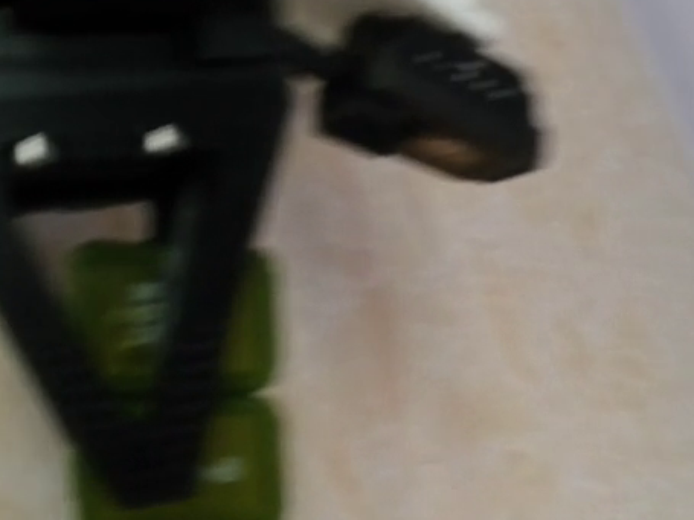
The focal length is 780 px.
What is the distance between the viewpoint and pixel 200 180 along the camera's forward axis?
0.134 m

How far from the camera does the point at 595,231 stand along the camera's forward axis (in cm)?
47.2

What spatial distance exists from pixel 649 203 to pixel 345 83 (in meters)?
0.427

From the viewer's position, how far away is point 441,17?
0.564 ft

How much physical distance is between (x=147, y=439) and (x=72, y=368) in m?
0.019

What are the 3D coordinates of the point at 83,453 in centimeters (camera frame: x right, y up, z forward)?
(-4.6, -3.3, 12.9)

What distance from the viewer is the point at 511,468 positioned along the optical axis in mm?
343

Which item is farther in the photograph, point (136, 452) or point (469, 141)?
point (469, 141)

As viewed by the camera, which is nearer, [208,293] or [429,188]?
[208,293]

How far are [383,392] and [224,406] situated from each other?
0.573 ft

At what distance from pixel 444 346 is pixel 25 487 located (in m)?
0.193

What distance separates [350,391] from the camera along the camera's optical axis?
305 mm

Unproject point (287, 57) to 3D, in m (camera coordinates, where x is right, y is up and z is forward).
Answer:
(-0.013, 0.045, 0.169)

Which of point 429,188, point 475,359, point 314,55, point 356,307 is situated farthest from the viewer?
point 429,188

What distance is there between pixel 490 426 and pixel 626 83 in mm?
373

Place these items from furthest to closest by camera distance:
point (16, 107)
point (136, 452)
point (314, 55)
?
point (314, 55)
point (136, 452)
point (16, 107)

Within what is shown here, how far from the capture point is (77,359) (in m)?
0.127

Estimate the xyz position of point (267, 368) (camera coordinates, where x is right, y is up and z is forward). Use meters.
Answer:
(-0.016, -0.021, 0.152)

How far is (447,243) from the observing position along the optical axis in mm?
378

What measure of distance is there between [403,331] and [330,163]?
0.082 metres

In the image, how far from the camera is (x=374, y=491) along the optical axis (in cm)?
29.3

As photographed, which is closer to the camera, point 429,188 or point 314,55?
point 314,55

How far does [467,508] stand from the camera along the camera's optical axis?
31.8 centimetres
